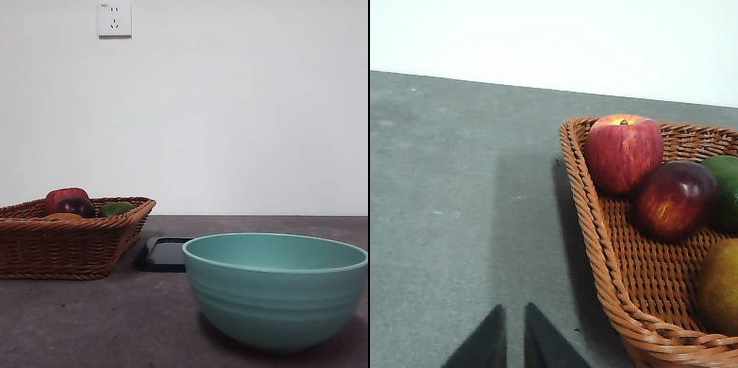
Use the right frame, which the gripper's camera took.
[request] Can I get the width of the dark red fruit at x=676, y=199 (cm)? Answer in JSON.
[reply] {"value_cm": 6.8}
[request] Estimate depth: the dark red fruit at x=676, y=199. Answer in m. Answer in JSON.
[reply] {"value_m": 0.320}
